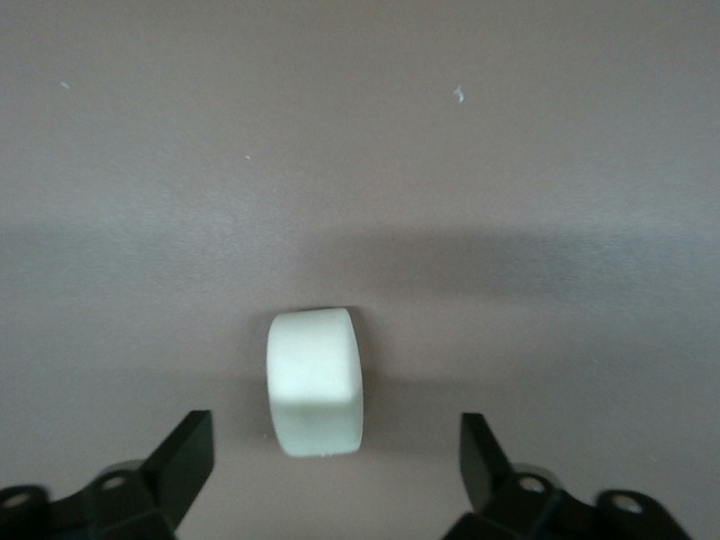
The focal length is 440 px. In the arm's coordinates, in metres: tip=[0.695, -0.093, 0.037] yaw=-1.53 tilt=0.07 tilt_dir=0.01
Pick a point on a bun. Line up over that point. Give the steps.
Bun: at (315, 383)
Going straight down, the gripper lands at: (336, 434)
Error right in the image ~ -0.007 m
Error up in the image ~ 0.021 m
Image right, in the arm's axes = (cos(yaw), sin(yaw)) = (cos(-1.53), sin(-1.53)) = (0.041, -0.999)
Image up, in the arm's axes = (-sin(yaw), cos(yaw)) = (0.999, 0.041)
Move = error right * image right + error up * image up = -0.007 * (0.041, -0.999) + 0.021 * (0.999, 0.041) = (0.021, 0.008) m
Goal = tip + move = (0.695, -0.093) + (0.021, 0.008) = (0.716, -0.085) m
Distance to move = sqrt(0.021**2 + 0.008**2) = 0.022 m
Lined up before moving (within 0.02 m)? 0.022 >= 0.02, so no
